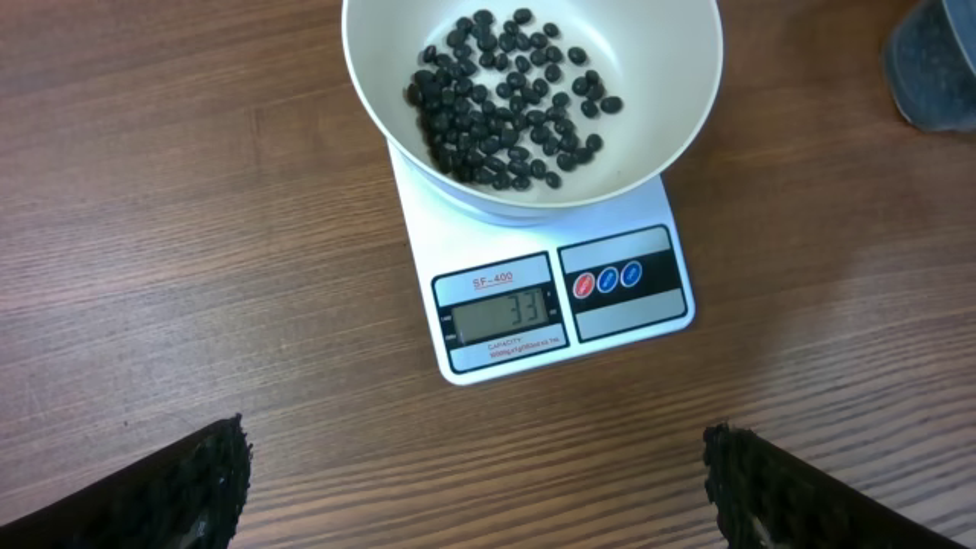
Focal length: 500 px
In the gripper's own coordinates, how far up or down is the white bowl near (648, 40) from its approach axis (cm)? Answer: up 6.9
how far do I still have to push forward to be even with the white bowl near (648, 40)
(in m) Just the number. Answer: 0.217
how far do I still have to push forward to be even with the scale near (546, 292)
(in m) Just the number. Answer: 0.175
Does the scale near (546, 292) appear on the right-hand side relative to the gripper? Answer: Yes.
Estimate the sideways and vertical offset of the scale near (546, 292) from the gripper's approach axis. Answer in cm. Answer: right 3.3 / down 5.9
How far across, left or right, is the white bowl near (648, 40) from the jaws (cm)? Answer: right 8.4
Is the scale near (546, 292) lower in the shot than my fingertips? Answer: No.
